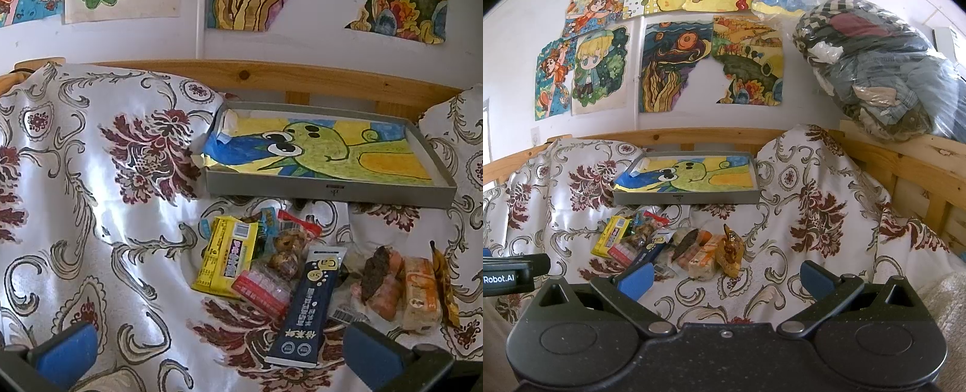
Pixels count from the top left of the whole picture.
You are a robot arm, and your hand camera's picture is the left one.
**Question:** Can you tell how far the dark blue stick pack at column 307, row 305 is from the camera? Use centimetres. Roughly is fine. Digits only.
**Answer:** 36

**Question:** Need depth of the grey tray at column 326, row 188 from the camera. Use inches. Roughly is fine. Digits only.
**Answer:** 19

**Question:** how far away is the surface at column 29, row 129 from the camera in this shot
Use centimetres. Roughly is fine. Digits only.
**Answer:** 48

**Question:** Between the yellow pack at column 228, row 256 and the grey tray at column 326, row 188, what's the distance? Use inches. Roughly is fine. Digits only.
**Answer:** 7

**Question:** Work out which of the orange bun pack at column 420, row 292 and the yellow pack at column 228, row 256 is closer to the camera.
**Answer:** orange bun pack

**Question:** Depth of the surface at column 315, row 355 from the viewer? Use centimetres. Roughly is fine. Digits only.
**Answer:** 31

